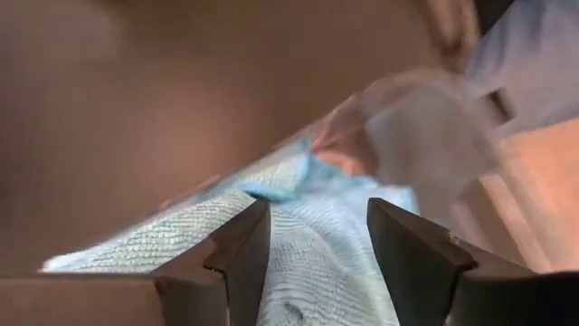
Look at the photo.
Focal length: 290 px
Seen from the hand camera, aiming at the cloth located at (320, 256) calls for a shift down.
